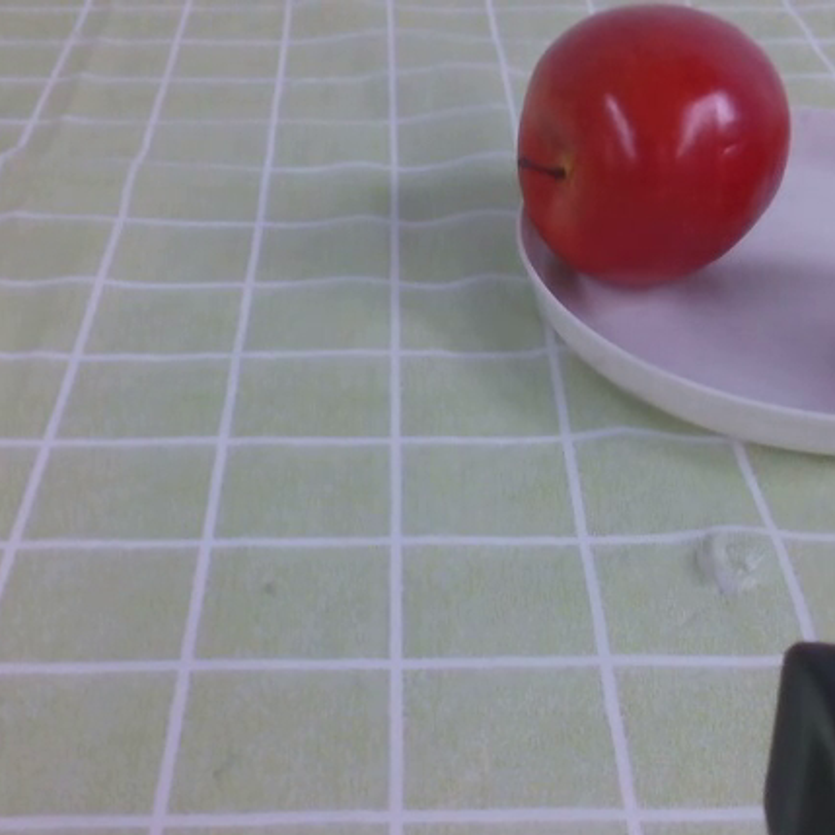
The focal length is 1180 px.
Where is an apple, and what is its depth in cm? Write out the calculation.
Position in the image: (654, 137)
Edge pixels: (522, 113), (781, 178)
Size in the image = √((781 − 522)² + (178 − 113)²) = 267 px
Actual size ≈ 7.9 cm
Depth = focal length × actual size ÷ size in the image = 1180 × 7.9 ÷ 267 = 34.9 cm
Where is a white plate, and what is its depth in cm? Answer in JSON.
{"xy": [762, 331], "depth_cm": 36.2}
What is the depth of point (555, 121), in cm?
34.6
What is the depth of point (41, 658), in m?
0.268
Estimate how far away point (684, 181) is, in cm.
33.1
